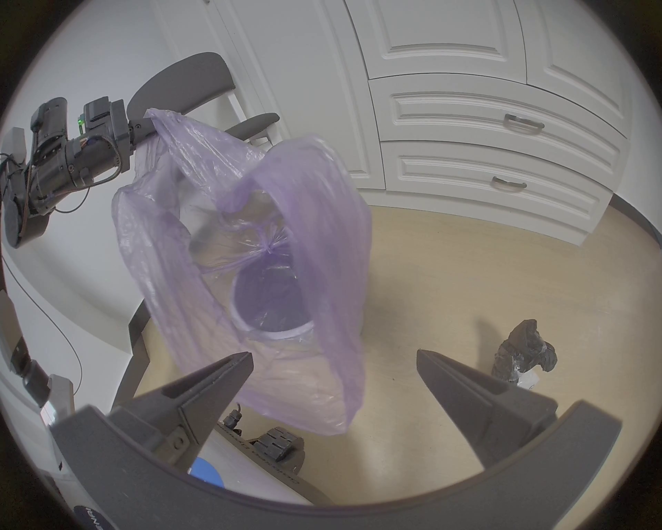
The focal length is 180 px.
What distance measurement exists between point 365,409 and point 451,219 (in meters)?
0.622

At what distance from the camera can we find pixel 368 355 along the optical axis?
1.240ft

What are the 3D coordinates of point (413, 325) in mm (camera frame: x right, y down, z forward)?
(195, 140, 387)

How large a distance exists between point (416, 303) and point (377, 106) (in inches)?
21.15

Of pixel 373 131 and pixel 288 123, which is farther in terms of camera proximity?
pixel 288 123

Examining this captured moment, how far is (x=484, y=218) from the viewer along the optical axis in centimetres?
48.6

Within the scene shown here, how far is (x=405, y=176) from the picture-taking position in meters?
0.527

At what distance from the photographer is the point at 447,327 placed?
14.06 inches

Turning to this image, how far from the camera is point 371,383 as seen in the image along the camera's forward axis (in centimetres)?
33.7

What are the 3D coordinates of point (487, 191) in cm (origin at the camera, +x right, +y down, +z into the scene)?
(47.8, -22.6, 41.2)

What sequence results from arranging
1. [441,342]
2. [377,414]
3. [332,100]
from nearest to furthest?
[377,414]
[441,342]
[332,100]

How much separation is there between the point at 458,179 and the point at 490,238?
0.212 metres

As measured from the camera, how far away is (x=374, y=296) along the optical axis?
46.4cm

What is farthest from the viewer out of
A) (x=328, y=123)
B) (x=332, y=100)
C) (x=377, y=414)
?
(x=328, y=123)

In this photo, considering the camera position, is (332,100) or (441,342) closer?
(441,342)

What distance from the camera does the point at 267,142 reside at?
1.092 ft

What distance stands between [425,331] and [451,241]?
299 mm

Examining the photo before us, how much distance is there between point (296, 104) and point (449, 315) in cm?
76.6

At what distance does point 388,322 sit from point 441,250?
27.3 centimetres

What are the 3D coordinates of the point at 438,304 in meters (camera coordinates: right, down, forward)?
(0.265, 0.096, 0.395)

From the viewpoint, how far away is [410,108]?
348 mm

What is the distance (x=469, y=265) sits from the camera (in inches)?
16.78

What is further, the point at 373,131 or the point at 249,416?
the point at 373,131
